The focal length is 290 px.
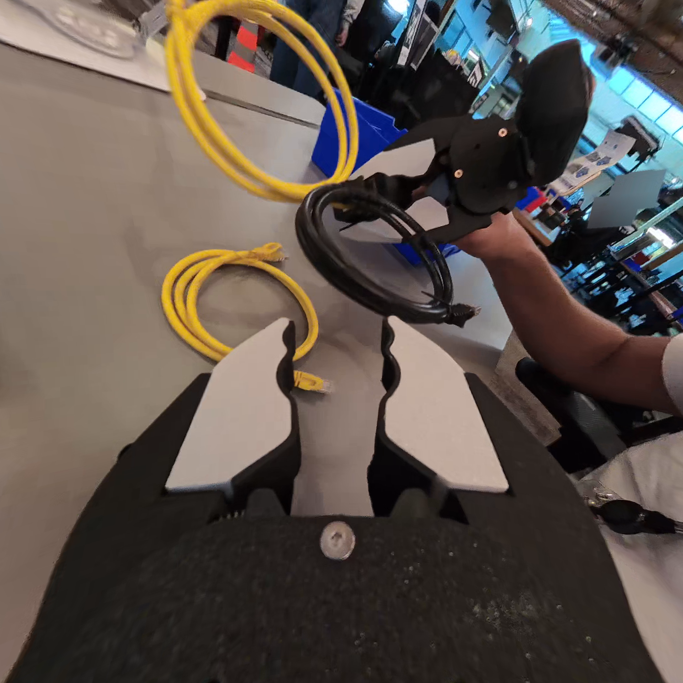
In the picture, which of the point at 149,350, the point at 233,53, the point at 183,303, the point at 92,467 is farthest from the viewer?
the point at 233,53

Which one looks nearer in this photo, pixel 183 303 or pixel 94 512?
pixel 94 512

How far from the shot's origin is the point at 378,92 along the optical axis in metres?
2.967

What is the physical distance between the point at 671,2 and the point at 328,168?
7.393m

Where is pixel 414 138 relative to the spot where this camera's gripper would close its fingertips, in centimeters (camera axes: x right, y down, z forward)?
(6.1, -15.7, 9.2)

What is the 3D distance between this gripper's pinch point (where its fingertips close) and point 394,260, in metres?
0.324

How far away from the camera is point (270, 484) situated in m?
0.070

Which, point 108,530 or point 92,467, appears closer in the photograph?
point 108,530

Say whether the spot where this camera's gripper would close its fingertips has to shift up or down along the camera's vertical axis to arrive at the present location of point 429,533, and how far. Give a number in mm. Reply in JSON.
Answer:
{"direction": "down", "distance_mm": 43}

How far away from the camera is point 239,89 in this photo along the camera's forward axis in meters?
0.517

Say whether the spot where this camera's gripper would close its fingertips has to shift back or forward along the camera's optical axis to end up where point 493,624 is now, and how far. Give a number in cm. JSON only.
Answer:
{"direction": "back", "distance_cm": 10.3}

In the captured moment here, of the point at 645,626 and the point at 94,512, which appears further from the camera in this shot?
the point at 645,626

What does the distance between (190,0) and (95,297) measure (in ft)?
3.124

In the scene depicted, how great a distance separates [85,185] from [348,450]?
287mm

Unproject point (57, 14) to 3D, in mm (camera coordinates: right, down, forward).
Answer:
(-324, -374, 327)

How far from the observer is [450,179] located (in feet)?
0.785

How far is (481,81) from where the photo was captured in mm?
2234

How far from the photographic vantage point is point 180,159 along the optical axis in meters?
0.308

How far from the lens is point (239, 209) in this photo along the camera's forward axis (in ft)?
1.016

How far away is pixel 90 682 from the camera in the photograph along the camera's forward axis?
0.118ft

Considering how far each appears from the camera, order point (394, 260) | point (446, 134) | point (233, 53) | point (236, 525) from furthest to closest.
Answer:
point (233, 53) > point (394, 260) > point (446, 134) > point (236, 525)

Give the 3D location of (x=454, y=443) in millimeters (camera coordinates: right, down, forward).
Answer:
(27, 25, 70)

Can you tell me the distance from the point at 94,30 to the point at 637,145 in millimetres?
2822

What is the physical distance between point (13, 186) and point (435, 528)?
1.017ft

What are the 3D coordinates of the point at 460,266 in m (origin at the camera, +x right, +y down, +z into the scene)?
(0.238, -0.151, 0.576)

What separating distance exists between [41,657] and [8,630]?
0.110m

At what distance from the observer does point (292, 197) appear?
19.1 cm
